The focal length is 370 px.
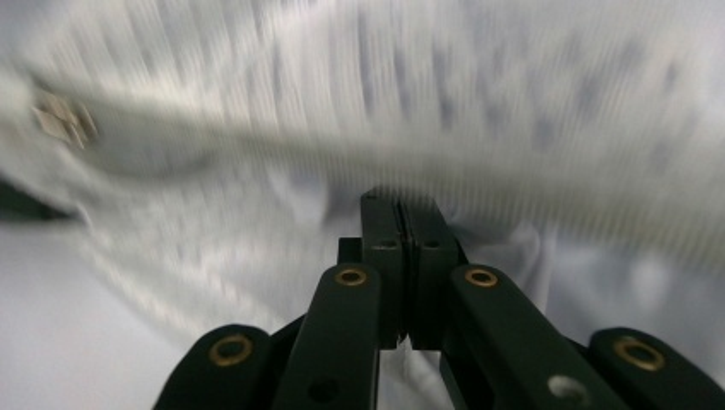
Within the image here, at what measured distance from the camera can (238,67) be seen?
13.5 cm

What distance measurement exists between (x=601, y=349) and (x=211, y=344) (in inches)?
2.40

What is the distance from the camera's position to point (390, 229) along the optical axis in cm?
8.8

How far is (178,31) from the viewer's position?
0.14m

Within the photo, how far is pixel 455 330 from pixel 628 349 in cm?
2.9

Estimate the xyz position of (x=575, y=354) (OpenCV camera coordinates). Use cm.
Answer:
(3.0, 2.1, 5.3)

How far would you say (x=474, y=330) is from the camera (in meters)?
0.06

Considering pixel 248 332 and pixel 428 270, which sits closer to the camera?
pixel 248 332

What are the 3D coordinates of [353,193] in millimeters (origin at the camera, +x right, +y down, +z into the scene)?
(-3, -4, 132)

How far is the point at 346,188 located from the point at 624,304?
0.10m

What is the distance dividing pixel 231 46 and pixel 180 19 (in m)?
0.02

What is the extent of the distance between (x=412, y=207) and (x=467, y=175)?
0.084 feet

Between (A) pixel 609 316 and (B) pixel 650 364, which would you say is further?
(A) pixel 609 316

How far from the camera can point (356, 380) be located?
49mm

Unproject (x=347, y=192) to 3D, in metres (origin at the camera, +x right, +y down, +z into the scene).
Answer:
(-0.005, -0.004, 0.133)

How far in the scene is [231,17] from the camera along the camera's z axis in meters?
0.13

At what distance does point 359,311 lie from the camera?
6.3 centimetres

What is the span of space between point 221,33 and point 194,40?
11 millimetres

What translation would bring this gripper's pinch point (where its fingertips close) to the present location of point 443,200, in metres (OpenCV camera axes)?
(0.019, -0.008, 0.012)

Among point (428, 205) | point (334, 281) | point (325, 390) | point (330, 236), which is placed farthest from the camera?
point (330, 236)

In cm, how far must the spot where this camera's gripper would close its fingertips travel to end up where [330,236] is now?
2.8

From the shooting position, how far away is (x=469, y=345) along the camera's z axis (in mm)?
64

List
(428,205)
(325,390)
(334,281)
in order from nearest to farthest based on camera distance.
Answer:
(325,390) < (334,281) < (428,205)

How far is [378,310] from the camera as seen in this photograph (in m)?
0.06

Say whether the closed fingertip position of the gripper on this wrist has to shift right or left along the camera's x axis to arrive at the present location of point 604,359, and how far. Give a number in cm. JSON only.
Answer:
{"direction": "right", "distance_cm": 2.8}
